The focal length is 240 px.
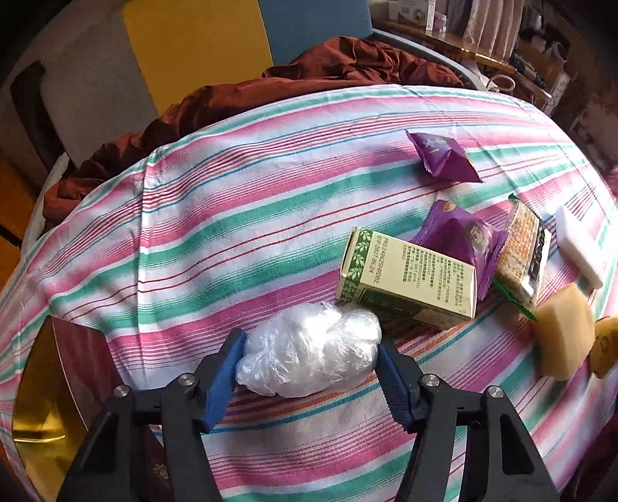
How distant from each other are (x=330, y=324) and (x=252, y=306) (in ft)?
0.177

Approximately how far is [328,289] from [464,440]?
0.429 feet

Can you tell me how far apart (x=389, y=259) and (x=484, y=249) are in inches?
2.57

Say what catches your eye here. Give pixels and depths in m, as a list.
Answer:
- crumpled plastic bag (311,353): 0.089 m
- green medicine box (406,278): 0.103 m

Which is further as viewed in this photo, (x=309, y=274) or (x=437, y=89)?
(x=437, y=89)

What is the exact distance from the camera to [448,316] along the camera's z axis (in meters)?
0.100

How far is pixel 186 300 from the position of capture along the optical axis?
14.0 cm

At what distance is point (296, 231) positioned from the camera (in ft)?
0.497

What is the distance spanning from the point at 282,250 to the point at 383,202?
79 mm

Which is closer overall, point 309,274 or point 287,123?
point 309,274

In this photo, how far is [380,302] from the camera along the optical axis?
0.111 metres

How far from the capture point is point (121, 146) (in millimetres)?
243

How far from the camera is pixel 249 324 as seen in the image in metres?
0.129

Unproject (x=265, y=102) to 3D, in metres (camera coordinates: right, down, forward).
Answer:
(-0.049, -0.198, 0.226)

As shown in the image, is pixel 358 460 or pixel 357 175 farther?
pixel 357 175

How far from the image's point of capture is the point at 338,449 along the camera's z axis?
0.321 feet

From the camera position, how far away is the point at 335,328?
9.7 centimetres

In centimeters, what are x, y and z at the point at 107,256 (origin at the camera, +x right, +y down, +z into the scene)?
(-18.0, -1.2, 15.7)
